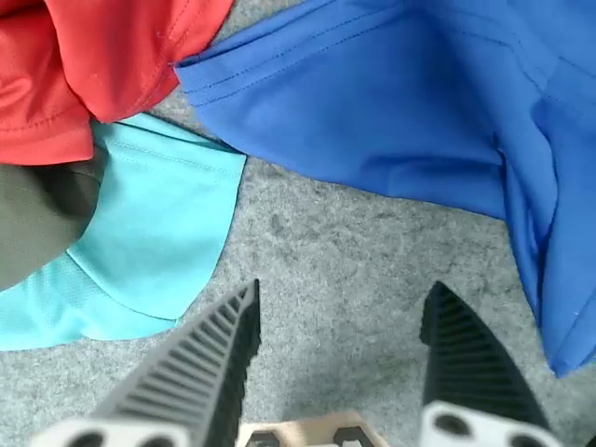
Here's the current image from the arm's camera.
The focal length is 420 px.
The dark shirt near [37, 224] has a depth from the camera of 18.3 cm.
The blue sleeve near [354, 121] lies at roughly 21.7 cm from the camera.
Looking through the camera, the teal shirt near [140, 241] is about 22.0 cm away.
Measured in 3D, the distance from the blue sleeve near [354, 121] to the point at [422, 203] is 5.9 cm.
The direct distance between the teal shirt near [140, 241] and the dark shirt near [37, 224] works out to 4.9 cm.
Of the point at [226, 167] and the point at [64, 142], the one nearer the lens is the point at [64, 142].
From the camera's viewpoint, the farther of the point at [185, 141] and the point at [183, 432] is the point at [185, 141].
